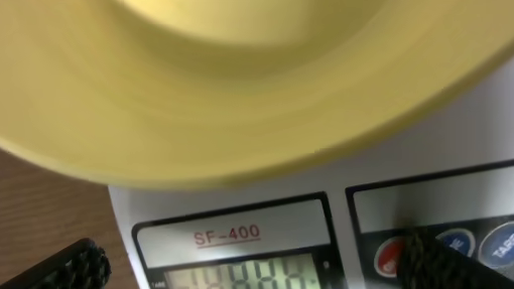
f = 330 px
Question: L/R offset to the blue button @ (508, 242) from the tips?
a. right 7 centimetres b. left 7 centimetres
Answer: a

Question: Question for the scene: gripper goes 2 centimetres ahead in its facing direction — is the pale yellow round bowl @ (179, 75) still beyond it?
a. Yes b. No
Answer: b

Question: how to center the jaws on the pale yellow round bowl @ (179, 75)? left or right, up or down, how much
a. left 2 centimetres and down 5 centimetres b. left 2 centimetres and up 5 centimetres
Answer: b

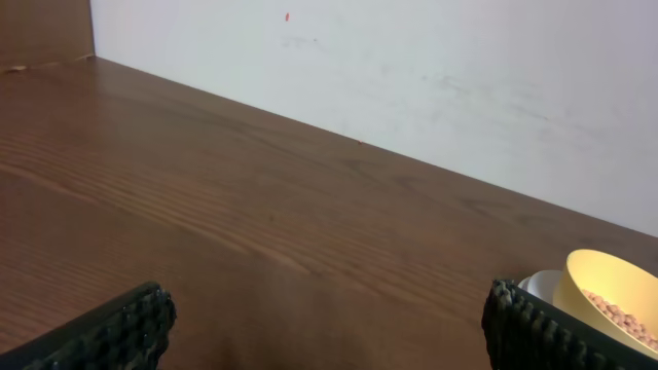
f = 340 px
Question: L/R offset to the pale yellow bowl @ (599, 272) from the tips?
a. right 27 centimetres b. left 27 centimetres
Answer: a

Question: Question for the scene: gripper goes 30 centimetres ahead in its facing direction — is the pale yellow bowl @ (599, 272) still beyond it?
a. No b. Yes
Answer: a

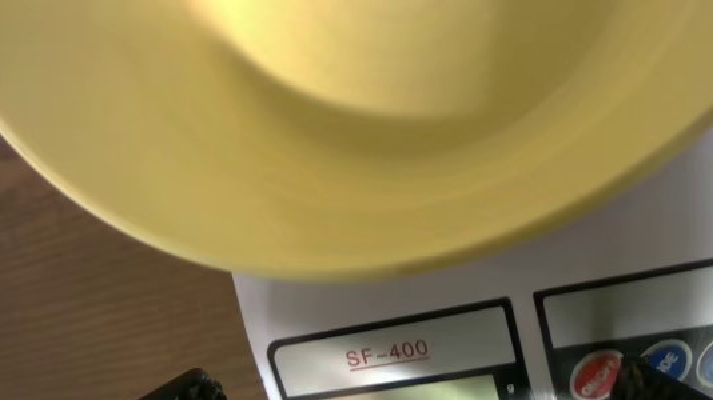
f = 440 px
Question: L/R offset to the pale yellow round bowl @ (317, 139) from the tips? (in centimeters) Roughly is fine.
Answer: left 2 centimetres

